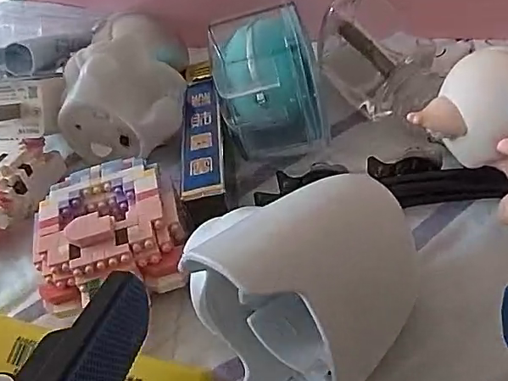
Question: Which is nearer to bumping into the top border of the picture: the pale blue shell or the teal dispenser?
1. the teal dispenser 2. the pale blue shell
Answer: 1. the teal dispenser

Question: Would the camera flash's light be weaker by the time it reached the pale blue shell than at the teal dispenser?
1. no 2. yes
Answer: 1. no

